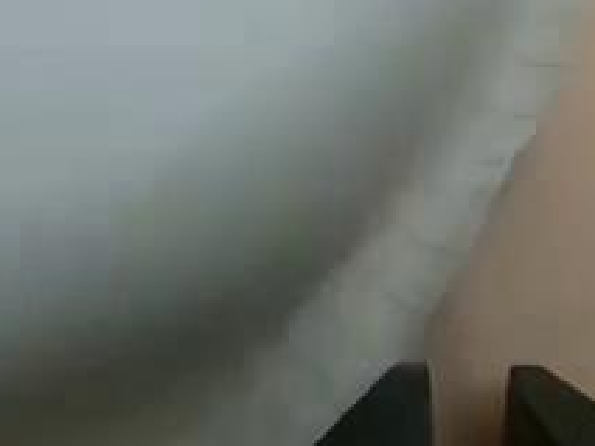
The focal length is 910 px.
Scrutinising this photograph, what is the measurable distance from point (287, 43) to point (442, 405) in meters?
0.049

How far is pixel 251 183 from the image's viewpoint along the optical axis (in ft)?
0.362

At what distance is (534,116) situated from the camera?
0.404 ft

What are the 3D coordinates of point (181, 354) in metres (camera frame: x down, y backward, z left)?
(0.016, -0.109, 0.013)

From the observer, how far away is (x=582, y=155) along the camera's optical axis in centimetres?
11.8

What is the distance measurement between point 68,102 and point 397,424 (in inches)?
2.11

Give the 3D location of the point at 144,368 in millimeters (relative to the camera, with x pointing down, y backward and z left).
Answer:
(17, -107, 17)

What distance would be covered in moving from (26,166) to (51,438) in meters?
0.031

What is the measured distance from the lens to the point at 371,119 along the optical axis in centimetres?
11.8

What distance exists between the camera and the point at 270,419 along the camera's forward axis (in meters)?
0.107

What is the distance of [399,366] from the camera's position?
0.341 feet

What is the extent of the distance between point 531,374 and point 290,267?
1.27 inches

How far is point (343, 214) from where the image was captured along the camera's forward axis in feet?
0.378

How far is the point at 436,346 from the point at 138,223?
0.124ft

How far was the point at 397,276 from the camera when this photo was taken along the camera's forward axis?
0.115 meters

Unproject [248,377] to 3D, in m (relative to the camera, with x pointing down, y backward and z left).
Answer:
(0.019, -0.110, 0.006)

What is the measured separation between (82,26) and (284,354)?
4.6cm

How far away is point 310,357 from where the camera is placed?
0.111 m
